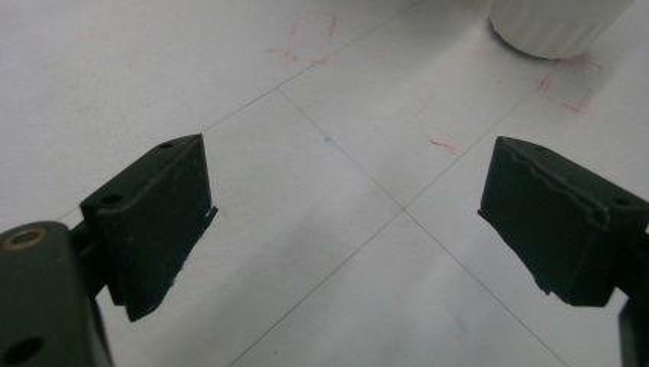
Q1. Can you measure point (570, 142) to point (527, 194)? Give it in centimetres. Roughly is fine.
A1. About 12 centimetres.

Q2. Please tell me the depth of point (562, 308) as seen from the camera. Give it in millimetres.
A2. Estimated at 132 millimetres.

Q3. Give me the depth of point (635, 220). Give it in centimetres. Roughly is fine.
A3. Its depth is about 6 centimetres.

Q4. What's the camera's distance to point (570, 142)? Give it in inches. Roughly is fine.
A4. It's roughly 7 inches from the lens.

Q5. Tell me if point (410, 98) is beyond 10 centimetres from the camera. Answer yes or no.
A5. Yes.

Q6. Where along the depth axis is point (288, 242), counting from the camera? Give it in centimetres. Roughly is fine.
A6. Its depth is about 14 centimetres.

